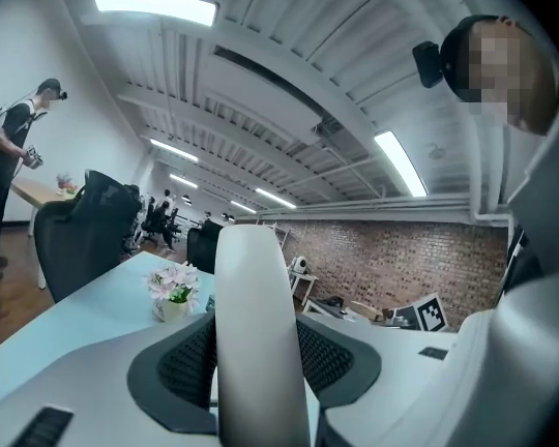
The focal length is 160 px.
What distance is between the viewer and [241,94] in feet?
5.329

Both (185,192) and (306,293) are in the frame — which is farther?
(185,192)

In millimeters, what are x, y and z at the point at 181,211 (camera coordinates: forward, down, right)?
(4831, -463, -3401)

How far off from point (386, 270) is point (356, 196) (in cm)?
213.6

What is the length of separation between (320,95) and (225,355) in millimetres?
2086

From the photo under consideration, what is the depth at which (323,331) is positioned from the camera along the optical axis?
2.56 inches

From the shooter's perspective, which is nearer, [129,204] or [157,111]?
[129,204]

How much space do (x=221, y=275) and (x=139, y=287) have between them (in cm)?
67.6

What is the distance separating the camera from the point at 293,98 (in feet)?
5.202

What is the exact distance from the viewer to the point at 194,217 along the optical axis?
511.2 cm

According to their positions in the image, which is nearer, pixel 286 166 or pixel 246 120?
pixel 246 120

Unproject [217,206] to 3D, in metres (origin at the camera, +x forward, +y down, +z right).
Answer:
(5.403, -0.648, -2.229)

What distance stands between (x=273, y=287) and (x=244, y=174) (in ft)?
16.633

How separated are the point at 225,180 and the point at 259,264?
19.018ft

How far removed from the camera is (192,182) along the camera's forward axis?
4.874 metres

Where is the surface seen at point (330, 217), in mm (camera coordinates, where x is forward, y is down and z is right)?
(4833, -185, 1595)

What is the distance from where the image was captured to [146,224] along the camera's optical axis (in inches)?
122.44

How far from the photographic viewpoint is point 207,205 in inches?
205.69

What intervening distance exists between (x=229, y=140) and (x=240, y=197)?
3102 mm

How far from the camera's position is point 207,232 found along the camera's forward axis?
153.9 cm

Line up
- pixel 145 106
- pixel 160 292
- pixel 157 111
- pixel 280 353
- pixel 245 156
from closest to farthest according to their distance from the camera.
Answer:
pixel 280 353
pixel 160 292
pixel 145 106
pixel 157 111
pixel 245 156

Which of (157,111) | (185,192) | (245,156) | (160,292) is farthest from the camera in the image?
(185,192)

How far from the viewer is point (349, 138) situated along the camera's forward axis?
2315 mm
